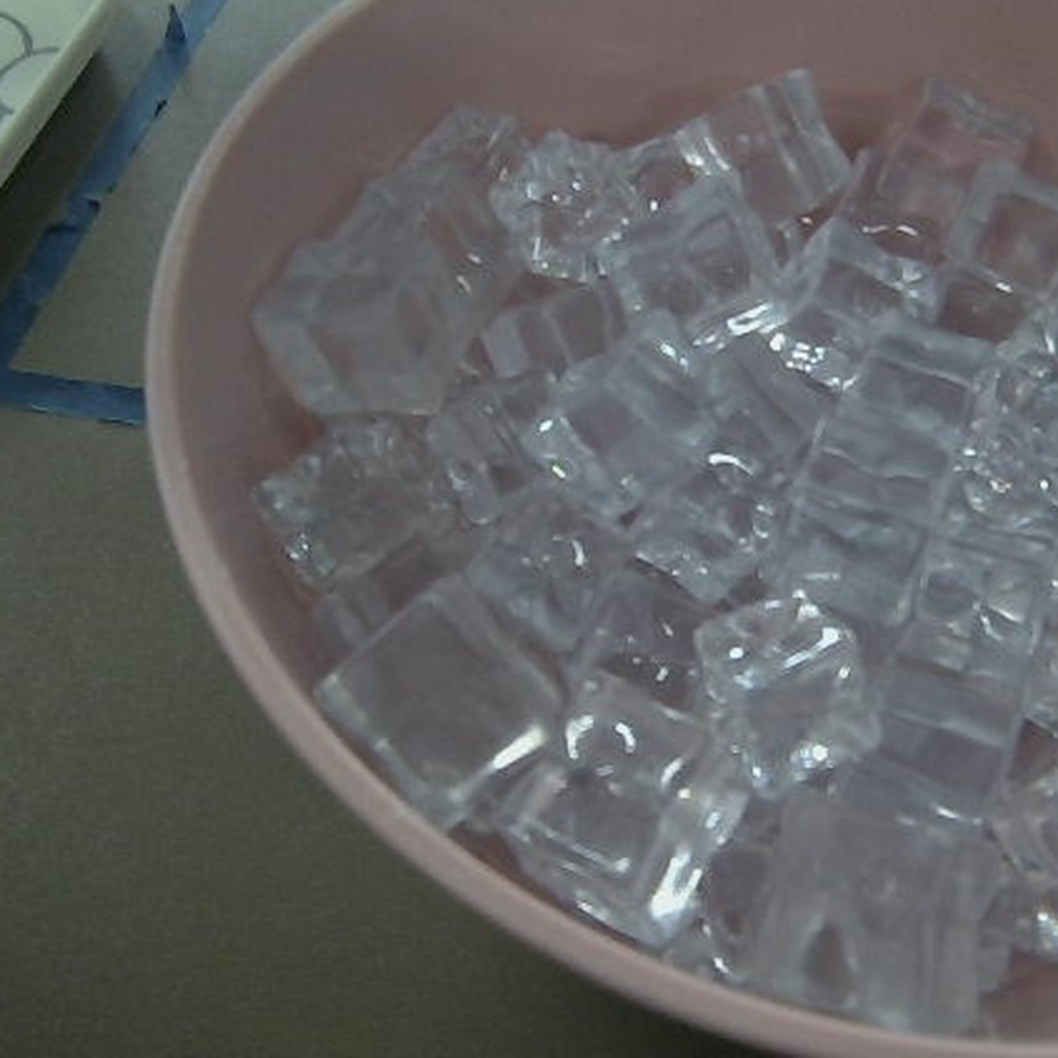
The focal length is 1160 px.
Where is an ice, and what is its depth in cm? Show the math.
Location: (448, 706)
Edge pixels: (381, 631), (505, 772)
Apparent size = √((505 - 381)² + (772 - 631)²) = 188 px
True size ≈ 2.4 cm
Distance = focal length × true size / apparent size = 1160 × 2.4 / 188 = 14.8 cm
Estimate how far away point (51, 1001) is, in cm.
18.6
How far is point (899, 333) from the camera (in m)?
0.202
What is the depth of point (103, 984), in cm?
18.8
